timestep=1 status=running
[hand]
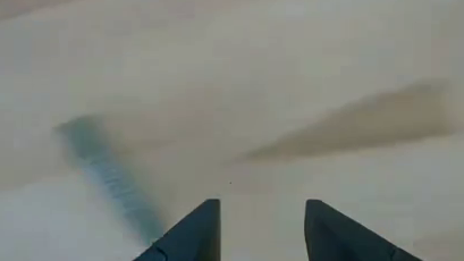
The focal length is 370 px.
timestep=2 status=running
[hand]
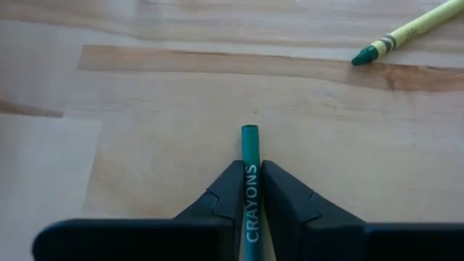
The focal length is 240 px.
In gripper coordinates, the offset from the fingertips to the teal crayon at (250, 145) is 4 mm to the left, 23 mm up and 22 mm back.
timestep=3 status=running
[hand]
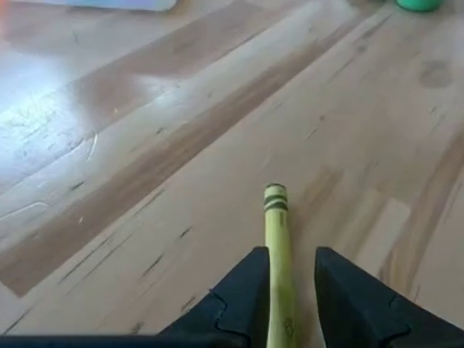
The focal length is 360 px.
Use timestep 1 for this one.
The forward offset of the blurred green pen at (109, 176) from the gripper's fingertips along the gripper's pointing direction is 67 mm.
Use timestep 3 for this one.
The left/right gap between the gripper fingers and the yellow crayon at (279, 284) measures 5 mm to the left.
